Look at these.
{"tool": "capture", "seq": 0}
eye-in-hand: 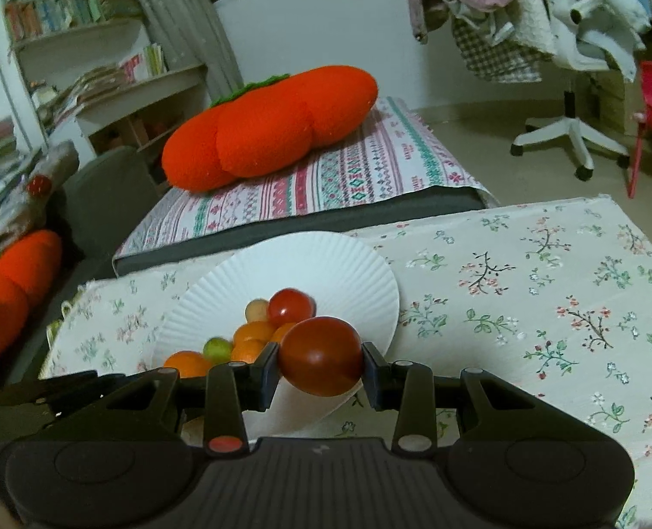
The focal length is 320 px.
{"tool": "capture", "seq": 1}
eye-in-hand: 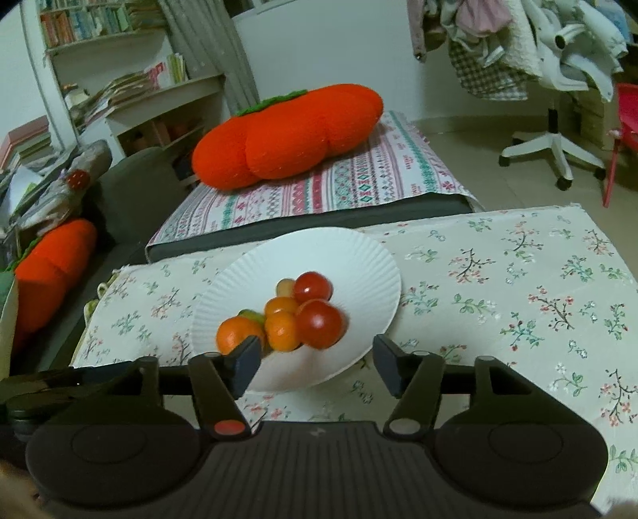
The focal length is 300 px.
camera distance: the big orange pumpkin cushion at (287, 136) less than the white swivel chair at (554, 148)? yes
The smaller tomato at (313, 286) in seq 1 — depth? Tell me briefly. About 291 mm.
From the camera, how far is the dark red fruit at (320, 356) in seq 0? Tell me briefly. That's 118 mm.
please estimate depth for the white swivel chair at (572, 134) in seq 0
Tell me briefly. Approximately 892 mm.
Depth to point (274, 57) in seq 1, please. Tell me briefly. That's 1495 mm.
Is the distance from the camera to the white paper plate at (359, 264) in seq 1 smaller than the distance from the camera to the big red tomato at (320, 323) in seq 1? no
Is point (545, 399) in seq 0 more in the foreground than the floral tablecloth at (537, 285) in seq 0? yes
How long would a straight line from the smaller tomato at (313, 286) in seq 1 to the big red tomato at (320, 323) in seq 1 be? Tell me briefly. Estimated: 62 mm.
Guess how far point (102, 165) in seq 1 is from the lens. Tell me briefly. Maybe 533 mm.
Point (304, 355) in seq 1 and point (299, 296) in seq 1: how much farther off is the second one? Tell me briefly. It's 39 mm farther away.
